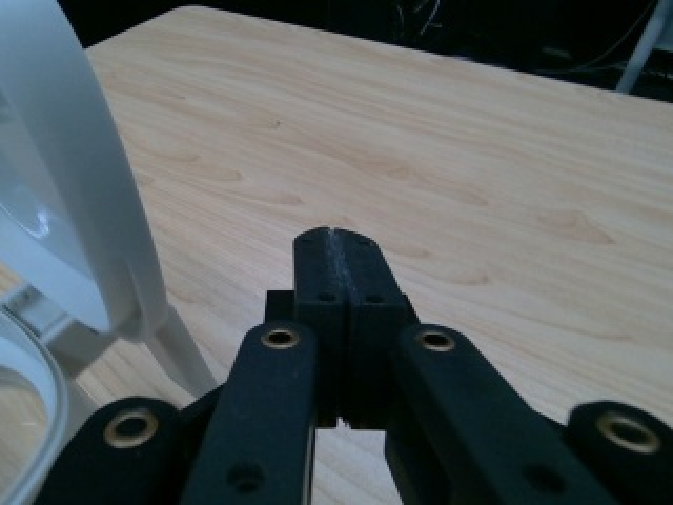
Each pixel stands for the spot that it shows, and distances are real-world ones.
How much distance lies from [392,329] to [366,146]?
27.2cm

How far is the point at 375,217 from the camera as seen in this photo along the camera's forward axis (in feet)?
0.93

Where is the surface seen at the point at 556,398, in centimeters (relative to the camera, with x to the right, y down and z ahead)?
(9.3, 6.2, 20.4)

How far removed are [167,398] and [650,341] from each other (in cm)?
22.3

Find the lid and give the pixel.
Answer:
[47,179]

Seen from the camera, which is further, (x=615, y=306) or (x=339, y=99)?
(x=339, y=99)

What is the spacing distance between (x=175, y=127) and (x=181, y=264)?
15.2 cm

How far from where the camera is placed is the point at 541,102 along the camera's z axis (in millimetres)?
377

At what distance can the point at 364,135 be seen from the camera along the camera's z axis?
344mm

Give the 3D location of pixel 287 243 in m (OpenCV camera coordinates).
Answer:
(-0.030, -0.006, 0.267)

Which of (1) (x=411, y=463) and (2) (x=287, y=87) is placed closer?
(1) (x=411, y=463)

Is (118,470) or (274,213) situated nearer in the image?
(118,470)

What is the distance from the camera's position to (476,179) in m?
0.31

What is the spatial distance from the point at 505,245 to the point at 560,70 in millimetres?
1519

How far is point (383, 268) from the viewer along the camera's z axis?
9.2 cm

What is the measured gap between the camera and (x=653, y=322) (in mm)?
232

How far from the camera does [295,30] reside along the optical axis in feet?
1.58

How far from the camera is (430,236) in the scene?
271mm
